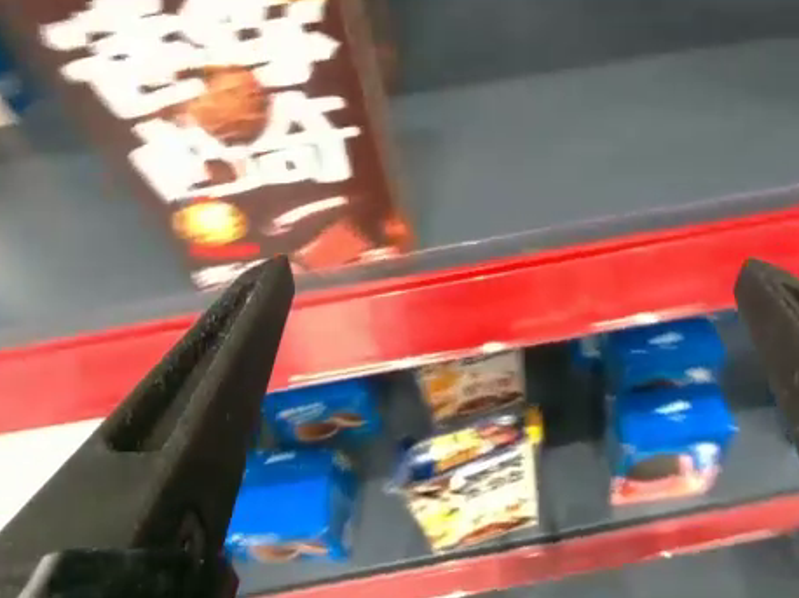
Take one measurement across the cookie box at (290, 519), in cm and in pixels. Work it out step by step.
True size ≈ 10.1 cm
Endpoints: (290, 450), (290, 560)
Size in the image = 560 − 450 = 110 px
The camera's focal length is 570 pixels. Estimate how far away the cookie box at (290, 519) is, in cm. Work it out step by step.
Distance from the camera = focal length × true size / size in the image = 570 × 10.1 / 110 = 52.3 cm
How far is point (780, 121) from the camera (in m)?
0.266
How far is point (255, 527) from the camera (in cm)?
48.5
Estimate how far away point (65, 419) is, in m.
0.250
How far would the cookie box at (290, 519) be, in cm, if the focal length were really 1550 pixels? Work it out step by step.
Distance from the camera = focal length × true size / size in the image = 1550 × 10.1 / 110 = 142.3 cm
